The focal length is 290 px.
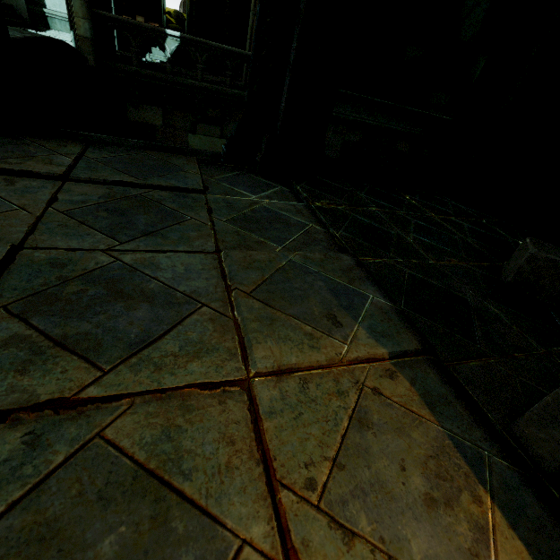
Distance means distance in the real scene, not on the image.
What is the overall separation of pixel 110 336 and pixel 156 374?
27 centimetres

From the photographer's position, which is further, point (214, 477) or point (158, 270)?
point (158, 270)

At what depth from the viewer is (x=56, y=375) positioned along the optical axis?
3.20ft

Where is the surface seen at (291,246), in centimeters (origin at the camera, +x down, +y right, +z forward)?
(-24, 8, 205)

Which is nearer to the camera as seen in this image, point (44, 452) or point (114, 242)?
point (44, 452)

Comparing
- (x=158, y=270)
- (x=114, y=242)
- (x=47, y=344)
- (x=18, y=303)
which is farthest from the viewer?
(x=114, y=242)

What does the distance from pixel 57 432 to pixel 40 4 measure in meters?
18.6

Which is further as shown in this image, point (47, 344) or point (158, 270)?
point (158, 270)

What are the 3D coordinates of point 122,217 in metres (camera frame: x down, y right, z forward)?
(-0.41, -1.03, 1.87)

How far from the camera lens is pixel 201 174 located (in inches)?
111

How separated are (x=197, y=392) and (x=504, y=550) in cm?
107

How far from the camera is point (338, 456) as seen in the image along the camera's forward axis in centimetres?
97

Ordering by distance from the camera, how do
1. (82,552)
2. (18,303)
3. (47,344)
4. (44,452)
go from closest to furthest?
(82,552)
(44,452)
(47,344)
(18,303)

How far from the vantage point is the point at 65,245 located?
153cm

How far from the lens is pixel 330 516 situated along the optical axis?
0.83 meters

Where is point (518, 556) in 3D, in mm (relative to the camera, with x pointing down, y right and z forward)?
(827, 712, 856)

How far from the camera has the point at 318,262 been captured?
1.88 meters

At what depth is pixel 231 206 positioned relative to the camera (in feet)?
7.78

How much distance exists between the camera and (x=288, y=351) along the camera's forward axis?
1.23 m

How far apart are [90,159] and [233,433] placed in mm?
2538

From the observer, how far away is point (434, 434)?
1118 millimetres

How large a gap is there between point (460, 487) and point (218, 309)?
1.16 metres

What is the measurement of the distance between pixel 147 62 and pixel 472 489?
1640cm
